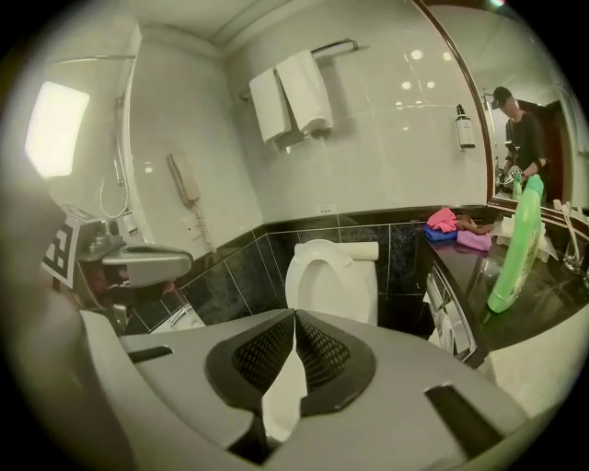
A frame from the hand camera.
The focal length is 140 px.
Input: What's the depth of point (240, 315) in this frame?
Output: 65.2 centimetres
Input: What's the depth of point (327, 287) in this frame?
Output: 54.0 centimetres
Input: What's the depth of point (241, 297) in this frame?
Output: 67.3 centimetres
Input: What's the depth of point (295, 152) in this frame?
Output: 58.9 centimetres
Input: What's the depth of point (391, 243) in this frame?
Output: 55.8 centimetres
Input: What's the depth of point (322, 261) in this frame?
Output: 50.3 centimetres
